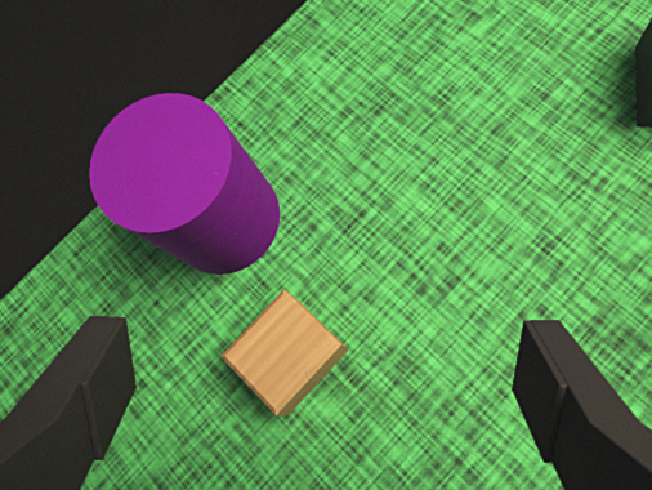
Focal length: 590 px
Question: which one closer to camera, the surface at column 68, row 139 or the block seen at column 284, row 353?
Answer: the block seen at column 284, row 353

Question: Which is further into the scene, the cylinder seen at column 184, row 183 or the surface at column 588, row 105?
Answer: the surface at column 588, row 105

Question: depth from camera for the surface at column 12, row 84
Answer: about 139.8 centimetres

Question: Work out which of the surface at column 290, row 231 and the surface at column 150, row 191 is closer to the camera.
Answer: the surface at column 150, row 191

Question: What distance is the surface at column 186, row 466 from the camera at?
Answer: about 21.8 centimetres

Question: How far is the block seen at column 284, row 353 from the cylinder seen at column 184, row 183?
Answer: about 6.6 centimetres

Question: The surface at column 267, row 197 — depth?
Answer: about 21.9 centimetres

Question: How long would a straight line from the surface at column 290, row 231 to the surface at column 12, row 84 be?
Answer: about 142.5 centimetres

